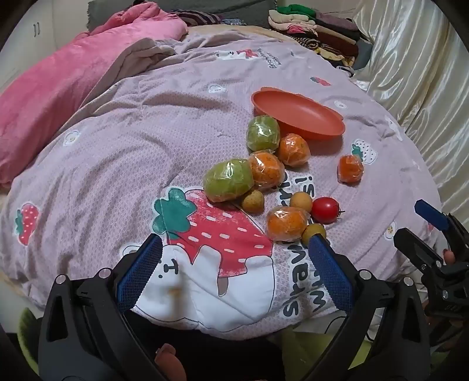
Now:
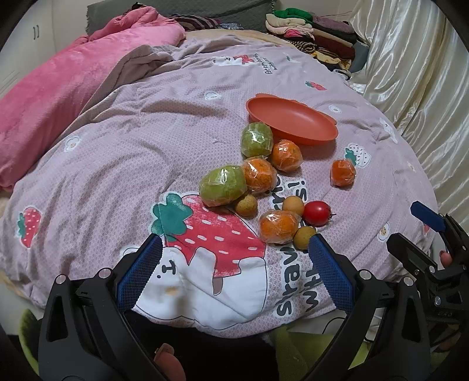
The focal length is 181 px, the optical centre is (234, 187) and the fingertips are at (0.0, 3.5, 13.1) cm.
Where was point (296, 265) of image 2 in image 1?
[304, 264]
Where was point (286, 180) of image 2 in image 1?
[293, 176]
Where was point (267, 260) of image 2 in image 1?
[274, 259]
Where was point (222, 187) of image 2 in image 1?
[229, 181]
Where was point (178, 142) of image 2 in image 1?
[181, 135]
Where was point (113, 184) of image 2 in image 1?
[113, 178]
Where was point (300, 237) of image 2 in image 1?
[308, 235]
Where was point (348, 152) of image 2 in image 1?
[355, 148]
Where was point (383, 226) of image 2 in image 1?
[390, 224]
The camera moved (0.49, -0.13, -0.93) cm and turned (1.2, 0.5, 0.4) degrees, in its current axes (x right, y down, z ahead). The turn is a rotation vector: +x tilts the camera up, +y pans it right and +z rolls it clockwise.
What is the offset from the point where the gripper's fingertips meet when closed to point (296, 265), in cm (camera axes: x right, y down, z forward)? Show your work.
Match in image 1: (304, 264)
Lens distortion: too large to triangulate
Depth: about 15.9 cm
Right of the camera: about 6.1 cm
Down from the camera: about 7.6 cm
Offset = (right, down, depth) - fingertips = (6.1, 7.6, 15.9) - (0.0, 3.5, 13.1) = (6.1, 4.1, 2.8) cm
Between the fingers? no
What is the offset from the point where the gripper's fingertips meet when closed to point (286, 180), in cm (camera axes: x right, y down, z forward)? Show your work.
Match in image 1: (293, 176)
Lens distortion: small
With the camera's turn undone = (293, 176) rotated by (-1.2, -0.5, -0.4) degrees = (291, 179)
Shift in x = 291 - 286 = 5 px, too small to triangulate
Depth: about 22.5 cm
Right of the camera = (x - centre x) * depth / focal length = (286 - 234) * 22.5 / 181 = 6.5 cm
Down from the camera = (y - centre y) * depth / focal length = (180 - 187) * 22.5 / 181 = -0.9 cm
Offset = (right, down, depth) - fingertips = (6.5, -0.9, 22.5) - (0.0, 3.5, 13.1) = (6.5, -4.4, 9.4) cm
Between the fingers? no
